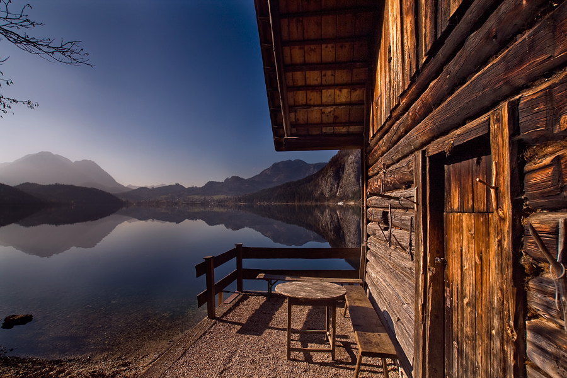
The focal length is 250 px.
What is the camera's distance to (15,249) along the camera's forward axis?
2836cm

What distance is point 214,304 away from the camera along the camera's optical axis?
589cm

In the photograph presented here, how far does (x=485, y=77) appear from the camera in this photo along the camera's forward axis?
179cm

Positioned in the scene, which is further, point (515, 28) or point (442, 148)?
point (442, 148)

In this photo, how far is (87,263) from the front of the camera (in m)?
20.9

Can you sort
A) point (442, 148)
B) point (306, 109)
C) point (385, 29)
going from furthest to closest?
point (306, 109), point (385, 29), point (442, 148)

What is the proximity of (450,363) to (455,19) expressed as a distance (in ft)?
10.5

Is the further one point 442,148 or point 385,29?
point 385,29

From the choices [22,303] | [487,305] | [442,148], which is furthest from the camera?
[22,303]

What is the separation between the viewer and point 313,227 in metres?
50.0

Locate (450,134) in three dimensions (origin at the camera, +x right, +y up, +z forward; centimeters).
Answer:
(154, 50, 233)

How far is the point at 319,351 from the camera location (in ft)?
14.3

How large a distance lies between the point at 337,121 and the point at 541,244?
571 centimetres

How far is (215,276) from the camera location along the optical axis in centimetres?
1608

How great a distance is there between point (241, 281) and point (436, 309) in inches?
235

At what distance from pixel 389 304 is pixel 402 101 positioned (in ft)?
10.7

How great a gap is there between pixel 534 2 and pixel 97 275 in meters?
21.8

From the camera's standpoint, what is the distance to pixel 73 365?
20.3 ft

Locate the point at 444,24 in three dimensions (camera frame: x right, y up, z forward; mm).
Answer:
(1492, 1522, 2340)

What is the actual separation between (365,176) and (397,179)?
2.49 m

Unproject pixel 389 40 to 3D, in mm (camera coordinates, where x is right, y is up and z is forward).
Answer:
(1652, 2333, 3951)

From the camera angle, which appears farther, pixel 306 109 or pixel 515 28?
pixel 306 109

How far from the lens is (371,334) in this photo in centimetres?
362
